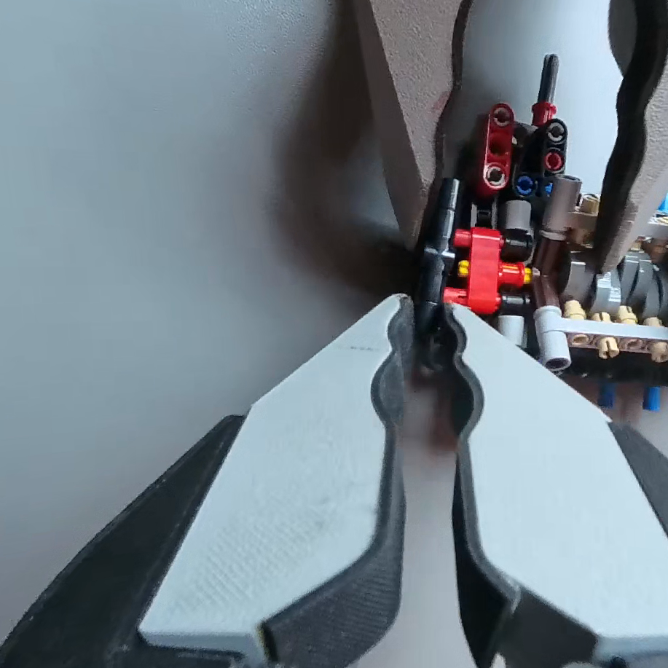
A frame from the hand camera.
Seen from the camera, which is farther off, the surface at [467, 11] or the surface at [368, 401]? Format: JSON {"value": "surface at [467, 11]"}
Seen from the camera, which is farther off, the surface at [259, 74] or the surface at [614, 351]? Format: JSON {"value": "surface at [259, 74]"}
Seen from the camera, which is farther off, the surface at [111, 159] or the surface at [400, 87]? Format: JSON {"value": "surface at [111, 159]"}
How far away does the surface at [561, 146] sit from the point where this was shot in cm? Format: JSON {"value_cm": 15.9}
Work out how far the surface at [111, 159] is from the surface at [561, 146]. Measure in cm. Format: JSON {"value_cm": 12.5}
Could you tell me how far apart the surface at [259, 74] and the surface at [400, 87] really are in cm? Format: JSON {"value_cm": 6.6}
